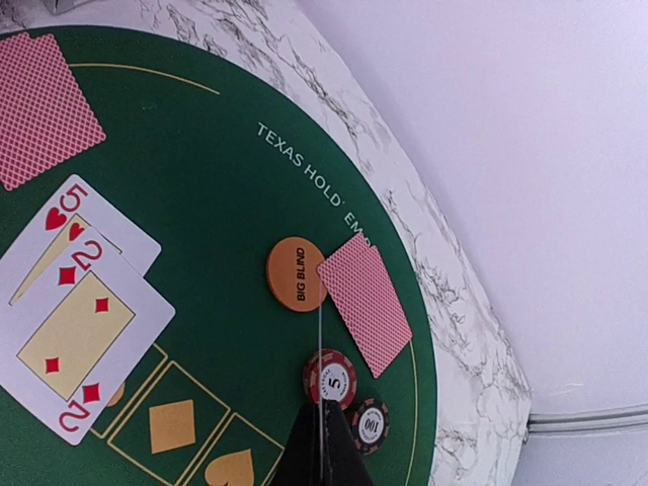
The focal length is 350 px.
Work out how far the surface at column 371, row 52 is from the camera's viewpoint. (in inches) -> Approx. 13.4 inches
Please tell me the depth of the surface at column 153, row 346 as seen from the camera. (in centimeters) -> Approx. 15.4 centimeters
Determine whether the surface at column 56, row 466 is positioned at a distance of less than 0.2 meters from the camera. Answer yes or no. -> Yes
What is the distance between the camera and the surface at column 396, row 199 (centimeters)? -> Approx. 33.0 centimeters
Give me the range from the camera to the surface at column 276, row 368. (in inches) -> Approx. 7.7 inches
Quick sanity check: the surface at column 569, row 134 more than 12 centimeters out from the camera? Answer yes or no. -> Yes
